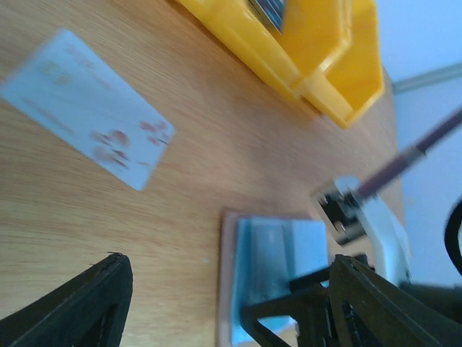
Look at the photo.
### Is the target, the thin credit card at (65, 87), left or right of where the fingers are?
left

### To center the gripper's aim on the thin credit card at (65, 87), which vertical direction in the camera picture?
up

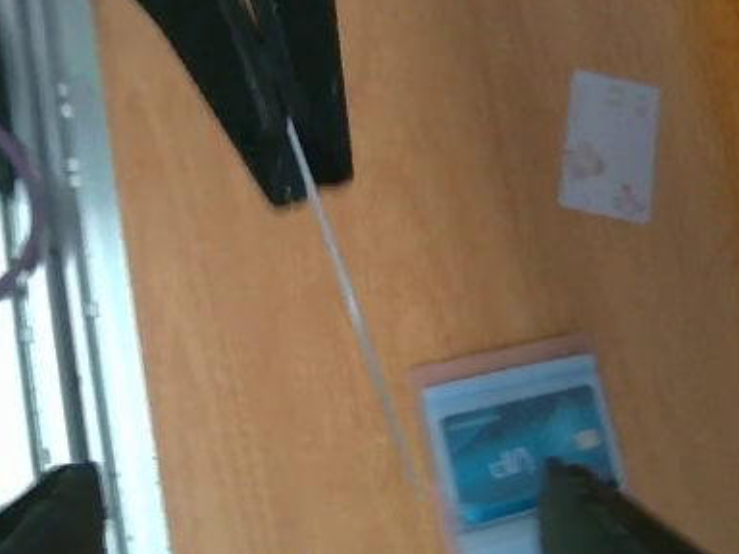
### Is the target, the thin credit card at (503, 443), left or right of where the fingers are?
right

